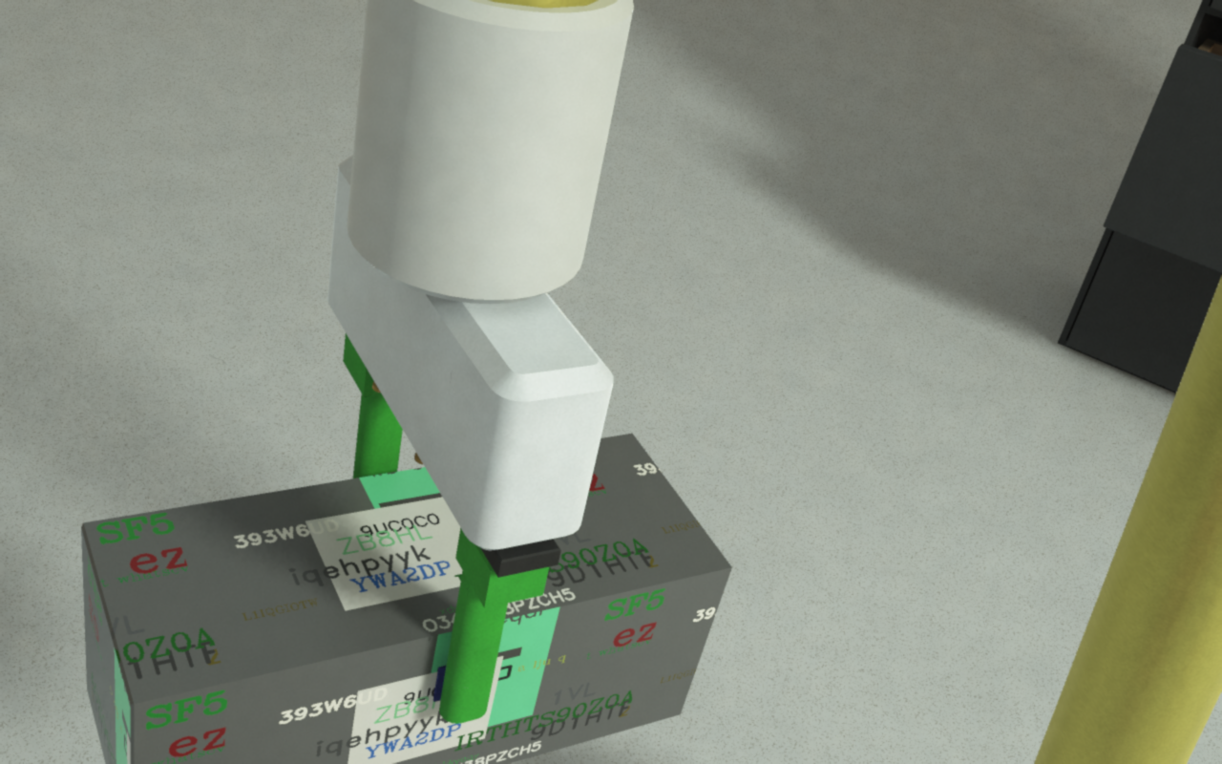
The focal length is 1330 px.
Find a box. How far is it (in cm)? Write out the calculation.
Pixel: (369, 625)
Endpoints: (87, 677), (729, 572)
Size in the image = √((729 - 87)² + (677 - 572)²) = 651 px
Real size ≈ 19.9 cm
Distance = focal length · real size / size in the image = 1330 · 19.9 / 651 = 40.7 cm
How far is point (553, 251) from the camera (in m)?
0.33
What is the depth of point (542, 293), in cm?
33.2
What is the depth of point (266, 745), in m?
0.37
